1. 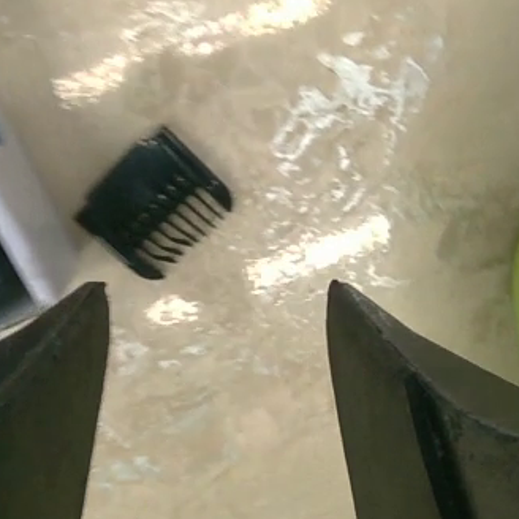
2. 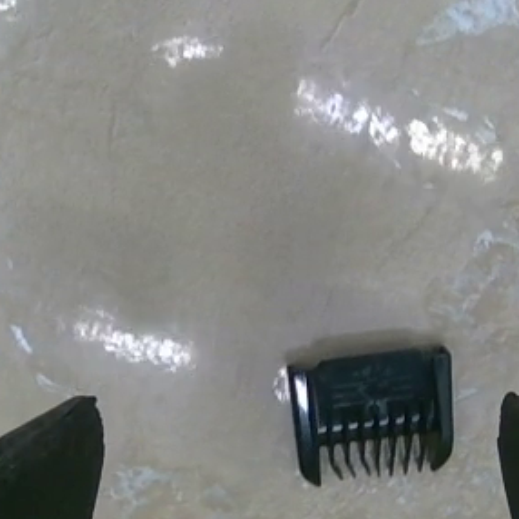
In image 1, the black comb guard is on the left.
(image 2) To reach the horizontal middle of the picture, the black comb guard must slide left.
